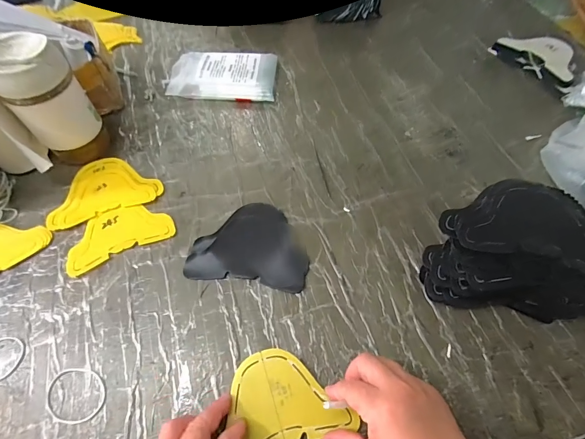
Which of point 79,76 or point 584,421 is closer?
point 584,421

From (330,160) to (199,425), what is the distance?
1.164ft

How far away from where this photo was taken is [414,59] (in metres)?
0.586

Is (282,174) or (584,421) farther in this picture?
(282,174)

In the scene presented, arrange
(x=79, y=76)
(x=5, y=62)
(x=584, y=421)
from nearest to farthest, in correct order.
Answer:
(x=584, y=421) < (x=5, y=62) < (x=79, y=76)

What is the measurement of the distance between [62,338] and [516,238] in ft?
1.558

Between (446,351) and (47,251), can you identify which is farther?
(47,251)

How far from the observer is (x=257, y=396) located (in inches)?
12.55

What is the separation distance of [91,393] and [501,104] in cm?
67.5

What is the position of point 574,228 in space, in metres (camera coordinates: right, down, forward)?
(0.265, 0.009, 0.309)

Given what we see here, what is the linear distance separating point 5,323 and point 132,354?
15.2 centimetres

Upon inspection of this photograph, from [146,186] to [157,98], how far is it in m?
0.184

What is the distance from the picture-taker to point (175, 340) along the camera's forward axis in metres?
0.352

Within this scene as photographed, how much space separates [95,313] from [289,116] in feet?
1.232

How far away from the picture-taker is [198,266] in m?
0.393

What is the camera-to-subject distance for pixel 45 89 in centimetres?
38.0

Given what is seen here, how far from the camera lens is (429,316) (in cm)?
36.2

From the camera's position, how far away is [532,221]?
1.033ft

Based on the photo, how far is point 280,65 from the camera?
23.01 inches

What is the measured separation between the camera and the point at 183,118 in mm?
520

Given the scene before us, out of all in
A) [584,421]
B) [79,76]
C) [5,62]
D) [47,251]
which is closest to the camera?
[584,421]

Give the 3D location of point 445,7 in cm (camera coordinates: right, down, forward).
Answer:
(29.8, -41.1, 63.9)

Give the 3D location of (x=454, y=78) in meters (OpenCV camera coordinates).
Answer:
(0.267, -0.232, 0.541)
